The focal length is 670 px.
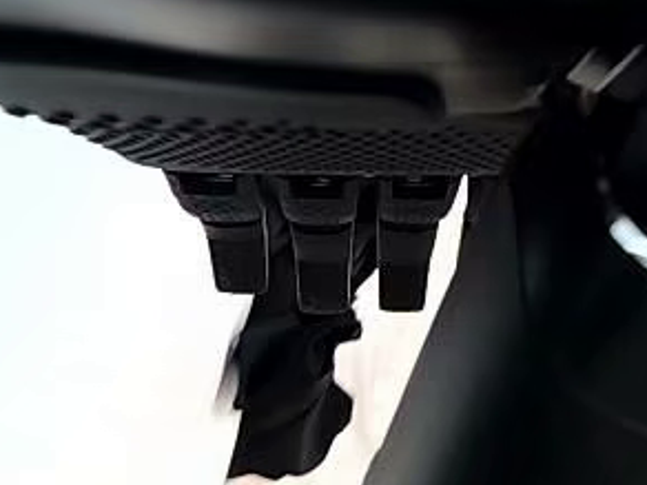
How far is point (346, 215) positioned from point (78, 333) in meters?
0.246

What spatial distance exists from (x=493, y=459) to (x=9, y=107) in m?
0.059

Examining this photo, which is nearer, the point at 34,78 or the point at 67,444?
the point at 34,78

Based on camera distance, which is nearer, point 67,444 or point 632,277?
point 632,277

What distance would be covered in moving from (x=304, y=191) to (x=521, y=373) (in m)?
0.076

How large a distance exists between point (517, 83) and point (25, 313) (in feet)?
0.973

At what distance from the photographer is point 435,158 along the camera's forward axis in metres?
0.082

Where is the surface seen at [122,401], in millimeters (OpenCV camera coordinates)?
(-117, 94, 396)

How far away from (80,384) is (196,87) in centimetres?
32.0

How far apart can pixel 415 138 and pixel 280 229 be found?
0.299 ft

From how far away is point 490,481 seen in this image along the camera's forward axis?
61 millimetres

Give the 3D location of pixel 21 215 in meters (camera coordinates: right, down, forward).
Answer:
(-0.132, -0.011, 0.308)

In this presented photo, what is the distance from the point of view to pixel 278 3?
0.055 m

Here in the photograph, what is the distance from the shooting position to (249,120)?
7.1cm

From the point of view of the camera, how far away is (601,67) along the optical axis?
0.059m

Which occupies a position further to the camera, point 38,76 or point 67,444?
point 67,444

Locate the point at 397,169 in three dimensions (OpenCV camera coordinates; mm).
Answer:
(10, -9, 88)

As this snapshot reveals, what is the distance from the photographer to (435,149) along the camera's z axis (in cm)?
8.0

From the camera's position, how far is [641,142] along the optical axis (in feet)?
0.186

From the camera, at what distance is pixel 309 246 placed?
162 millimetres

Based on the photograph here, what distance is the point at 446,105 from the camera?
6.6 cm
